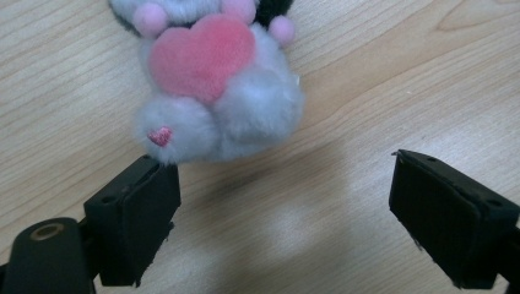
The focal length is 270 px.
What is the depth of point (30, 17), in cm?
12.1
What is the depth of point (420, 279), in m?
0.13
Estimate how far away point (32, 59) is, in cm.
12.1
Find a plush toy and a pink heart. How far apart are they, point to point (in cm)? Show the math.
Plush toy: at (222, 112), depth ~ 7.7 cm
Pink heart: at (201, 54), depth ~ 7.3 cm
Difference in the image plane ~ 1.6 cm
Depth difference = 7.7 - 7.3 = 0.4 cm
Total distance = sqrt(difference in the image plane**2 + depth difference**2) = sqrt(1.6**2 + 0.4**2) = 1.6 cm
